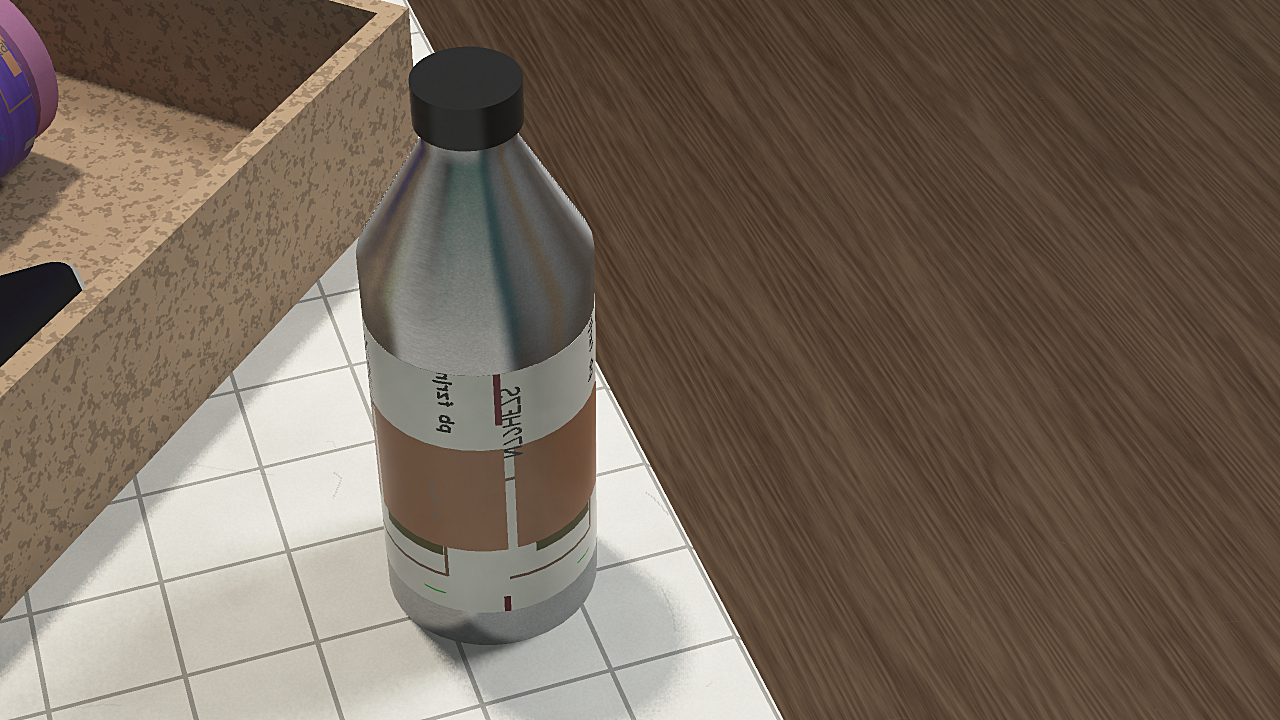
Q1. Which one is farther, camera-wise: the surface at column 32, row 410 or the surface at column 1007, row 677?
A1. The surface at column 1007, row 677.

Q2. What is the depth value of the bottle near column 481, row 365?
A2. 56.8 centimeters.

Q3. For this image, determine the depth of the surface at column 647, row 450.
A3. 196.5 centimeters.

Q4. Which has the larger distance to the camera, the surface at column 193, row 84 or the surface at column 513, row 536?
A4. The surface at column 193, row 84.

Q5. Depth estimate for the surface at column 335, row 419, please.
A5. 72.0 centimeters.

